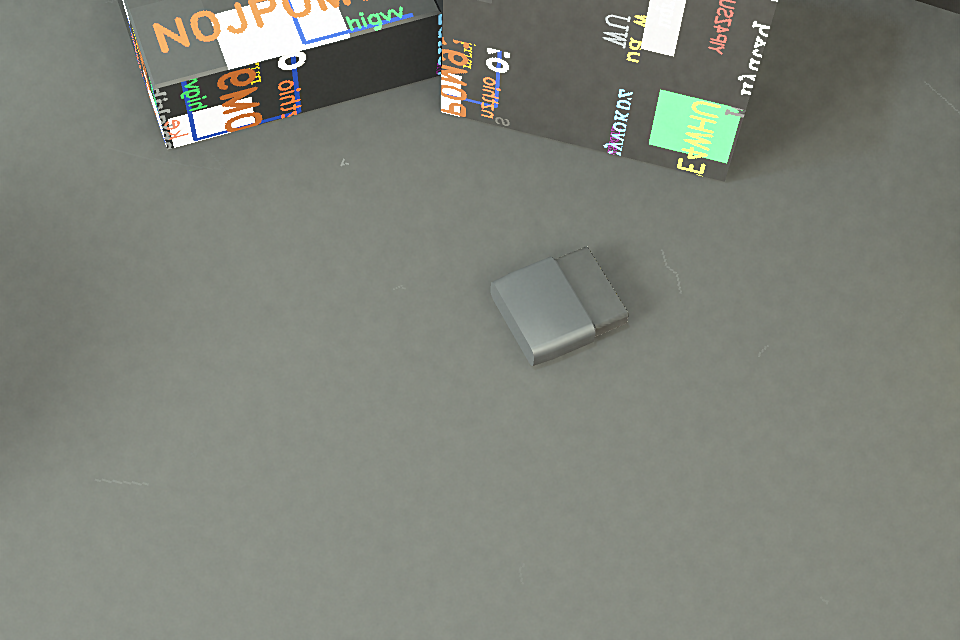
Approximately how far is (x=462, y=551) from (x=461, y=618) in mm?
18

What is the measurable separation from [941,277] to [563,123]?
0.116 meters

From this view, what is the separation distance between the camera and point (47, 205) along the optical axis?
459 millimetres

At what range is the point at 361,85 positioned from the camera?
47.6 centimetres

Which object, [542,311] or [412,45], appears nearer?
[542,311]

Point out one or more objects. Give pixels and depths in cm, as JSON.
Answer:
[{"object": "plug", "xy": [558, 305], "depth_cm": 43.8}]

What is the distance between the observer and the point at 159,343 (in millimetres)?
438

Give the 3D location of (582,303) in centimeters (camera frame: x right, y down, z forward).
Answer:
(2.8, -0.5, 44.0)

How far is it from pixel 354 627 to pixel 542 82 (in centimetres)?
16.0

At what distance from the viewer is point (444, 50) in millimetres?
454

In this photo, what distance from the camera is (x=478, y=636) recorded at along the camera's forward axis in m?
0.401

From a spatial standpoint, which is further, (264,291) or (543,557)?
(264,291)

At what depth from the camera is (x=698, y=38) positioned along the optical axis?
42.1 cm

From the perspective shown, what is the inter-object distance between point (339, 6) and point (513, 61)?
0.175ft

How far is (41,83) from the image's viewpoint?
18.90 inches

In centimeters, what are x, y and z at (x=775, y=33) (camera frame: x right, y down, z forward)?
(9.1, -8.9, 49.9)

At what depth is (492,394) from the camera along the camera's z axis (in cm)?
43.4
